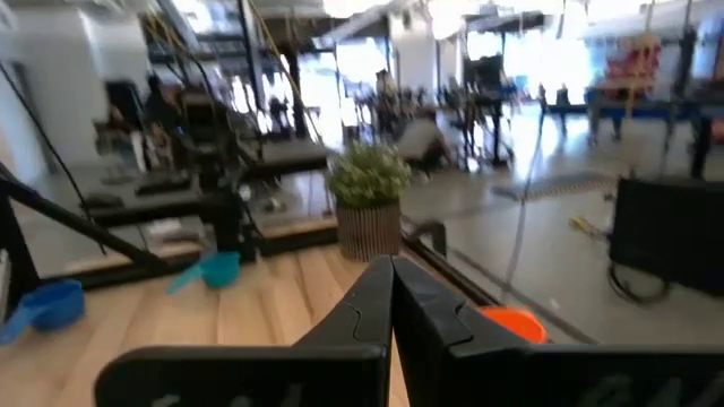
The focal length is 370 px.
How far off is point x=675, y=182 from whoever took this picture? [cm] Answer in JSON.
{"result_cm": 211.5}

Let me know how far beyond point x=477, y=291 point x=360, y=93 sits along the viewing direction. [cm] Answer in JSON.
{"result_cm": 433.6}

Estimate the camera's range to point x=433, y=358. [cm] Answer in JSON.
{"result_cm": 6.6}

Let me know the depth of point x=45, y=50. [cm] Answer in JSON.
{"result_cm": 443.5}

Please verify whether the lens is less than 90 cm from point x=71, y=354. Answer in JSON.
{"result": true}

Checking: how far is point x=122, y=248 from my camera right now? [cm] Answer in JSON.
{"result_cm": 69.3}

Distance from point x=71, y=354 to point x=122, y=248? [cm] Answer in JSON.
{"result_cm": 22.4}

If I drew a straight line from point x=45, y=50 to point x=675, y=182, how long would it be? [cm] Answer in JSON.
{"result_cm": 638.2}

